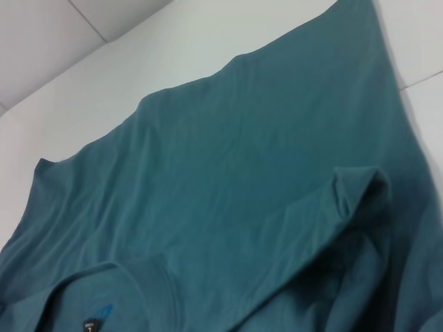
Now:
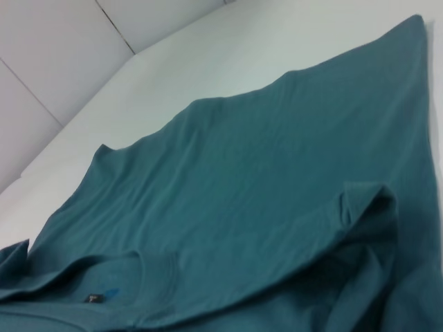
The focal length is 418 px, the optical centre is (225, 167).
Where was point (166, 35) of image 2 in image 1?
[41, 83]
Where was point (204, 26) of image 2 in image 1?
[86, 74]
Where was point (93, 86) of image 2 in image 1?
out of view
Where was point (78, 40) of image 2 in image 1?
out of view
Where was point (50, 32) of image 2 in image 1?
out of view
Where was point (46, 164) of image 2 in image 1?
out of view
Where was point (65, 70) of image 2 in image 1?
out of view
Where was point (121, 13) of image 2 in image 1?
out of view
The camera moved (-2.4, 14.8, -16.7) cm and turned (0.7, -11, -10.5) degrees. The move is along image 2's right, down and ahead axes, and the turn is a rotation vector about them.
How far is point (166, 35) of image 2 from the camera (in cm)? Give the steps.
In image 1: (41, 83)
Lens distortion: small
Corrected for the turn = (41, 83) rotated by (-0.7, 11, 10.5) degrees = (147, 70)
Shift in y = 70 - 35 = 35 px
Pixels from centre = 70 - 167 = -97 px
Depth = (focal length · move down - pixels from centre · move ahead) / shift = (418 · 14.8 - (-97) · (-16.7)) / 35 = (6186.4 - 1619.9) / 35 = 4566.5 / 35 = 130.5 cm
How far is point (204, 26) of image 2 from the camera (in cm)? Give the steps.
In image 1: (86, 74)
Lens distortion: small
Corrected for the turn = (86, 74) rotated by (-0.7, 11, 10.5) degrees = (188, 67)
Shift in y = 67 - 26 = 41 px
Pixels from centre = 67 - 167 = -100 px
Depth = (focal length · move down - pixels from centre · move ahead) / shift = (418 · 14.8 - (-100) · (-16.7)) / 41 = (6186.4 - 1670) / 41 = 4516.4 / 41 = 110.2 cm
